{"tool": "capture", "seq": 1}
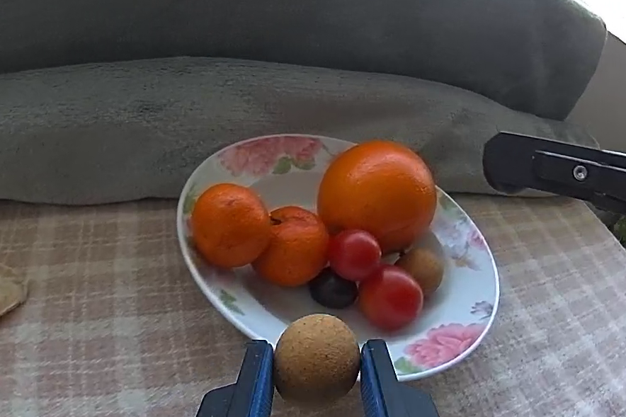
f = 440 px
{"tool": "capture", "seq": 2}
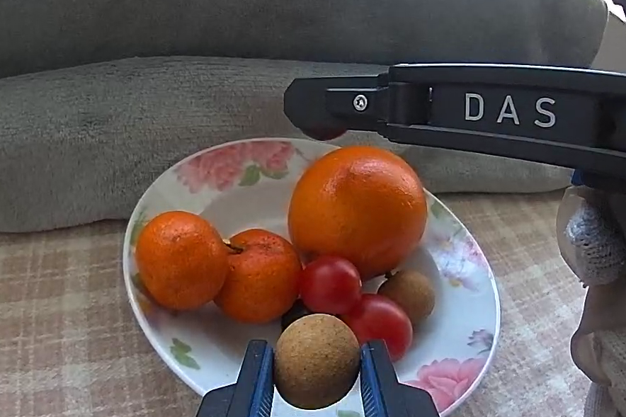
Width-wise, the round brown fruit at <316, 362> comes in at 0.023 m.
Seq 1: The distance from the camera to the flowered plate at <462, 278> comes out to 0.241 m.
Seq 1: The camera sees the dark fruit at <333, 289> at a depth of 0.214 m.
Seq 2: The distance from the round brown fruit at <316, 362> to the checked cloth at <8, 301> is 0.156 m.
